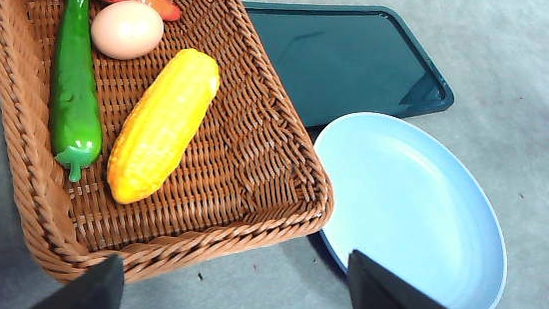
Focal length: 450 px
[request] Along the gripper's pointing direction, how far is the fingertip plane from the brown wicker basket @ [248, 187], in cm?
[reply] Something like 21.8 centimeters.
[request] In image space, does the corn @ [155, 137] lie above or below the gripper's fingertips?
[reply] The corn @ [155, 137] appears above the gripper's fingertips in the image.
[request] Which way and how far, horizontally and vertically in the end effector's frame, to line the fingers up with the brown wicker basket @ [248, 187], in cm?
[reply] It's 0.8 centimeters right and 7.7 centimeters down in the gripper's frame.
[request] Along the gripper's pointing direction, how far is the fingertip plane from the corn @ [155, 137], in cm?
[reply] Something like 17.8 centimeters.
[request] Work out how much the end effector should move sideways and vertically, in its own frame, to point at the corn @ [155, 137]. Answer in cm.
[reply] Aligning the claw with the corn @ [155, 137] in the tool frame takes 5.5 centimeters left and 2.2 centimeters down.
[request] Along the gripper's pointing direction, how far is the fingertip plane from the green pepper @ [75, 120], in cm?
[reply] Something like 17.8 centimeters.
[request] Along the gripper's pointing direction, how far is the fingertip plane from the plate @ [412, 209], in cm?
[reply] Something like 28.2 centimeters.
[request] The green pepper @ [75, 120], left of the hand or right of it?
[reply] Left, that's it.
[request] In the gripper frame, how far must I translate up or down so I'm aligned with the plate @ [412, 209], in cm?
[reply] The up/down move of the end effector in its own frame that lines it up with the plate @ [412, 209] is 12.8 centimeters down.
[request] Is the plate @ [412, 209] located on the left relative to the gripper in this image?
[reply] No.
